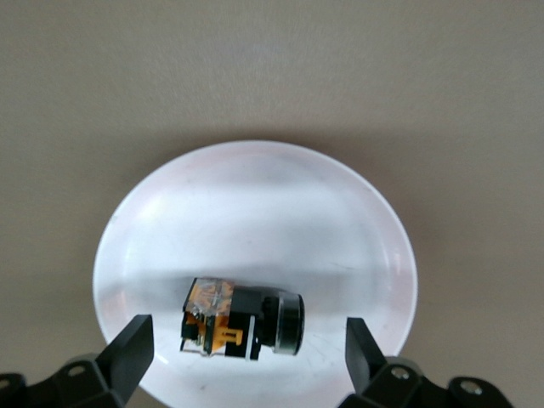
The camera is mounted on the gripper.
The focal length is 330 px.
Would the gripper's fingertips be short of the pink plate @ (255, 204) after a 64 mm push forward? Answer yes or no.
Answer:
No.
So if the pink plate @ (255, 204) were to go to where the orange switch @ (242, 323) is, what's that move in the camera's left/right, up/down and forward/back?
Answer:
Left: 6 mm, down: 63 mm, back: 17 mm.
